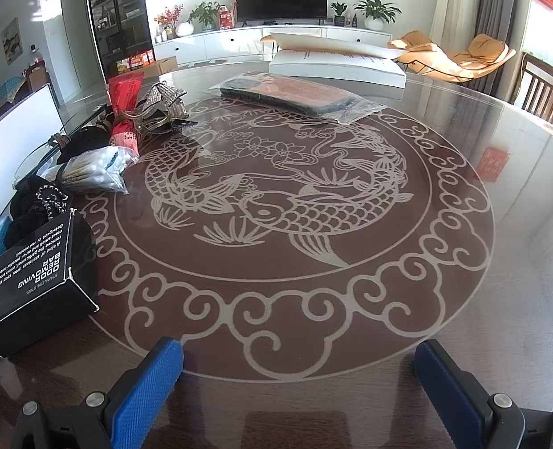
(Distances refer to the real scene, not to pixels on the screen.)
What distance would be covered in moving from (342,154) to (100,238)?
194 mm

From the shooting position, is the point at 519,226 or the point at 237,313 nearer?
the point at 237,313

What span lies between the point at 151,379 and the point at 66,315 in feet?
0.259

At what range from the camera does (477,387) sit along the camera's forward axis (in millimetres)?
59

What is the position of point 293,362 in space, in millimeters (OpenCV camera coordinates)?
(7, 59, 106)

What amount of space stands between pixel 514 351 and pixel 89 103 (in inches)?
29.26

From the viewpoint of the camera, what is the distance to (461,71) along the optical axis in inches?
54.59

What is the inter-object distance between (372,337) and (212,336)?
2.91 inches

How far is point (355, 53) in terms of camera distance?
0.404 metres

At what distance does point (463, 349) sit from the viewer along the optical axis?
3.92 inches

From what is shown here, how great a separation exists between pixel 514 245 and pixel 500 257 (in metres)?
0.024

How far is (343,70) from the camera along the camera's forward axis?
1.177 ft

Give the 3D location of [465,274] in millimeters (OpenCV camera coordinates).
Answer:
(109, 26, 129)

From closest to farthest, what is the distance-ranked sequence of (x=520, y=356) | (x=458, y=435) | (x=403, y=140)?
(x=458, y=435) → (x=520, y=356) → (x=403, y=140)

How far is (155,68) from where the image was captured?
2.284 meters

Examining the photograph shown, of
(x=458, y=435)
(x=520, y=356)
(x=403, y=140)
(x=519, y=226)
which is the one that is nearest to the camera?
(x=458, y=435)

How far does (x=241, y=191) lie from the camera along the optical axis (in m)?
0.185

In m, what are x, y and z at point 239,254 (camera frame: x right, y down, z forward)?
(-0.020, 0.016, 0.148)

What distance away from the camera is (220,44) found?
7.711ft

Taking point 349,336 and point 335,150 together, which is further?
point 335,150

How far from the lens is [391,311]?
0.119 metres

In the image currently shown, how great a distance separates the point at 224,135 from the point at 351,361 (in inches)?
8.50

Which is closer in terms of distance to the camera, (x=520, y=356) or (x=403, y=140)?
(x=520, y=356)
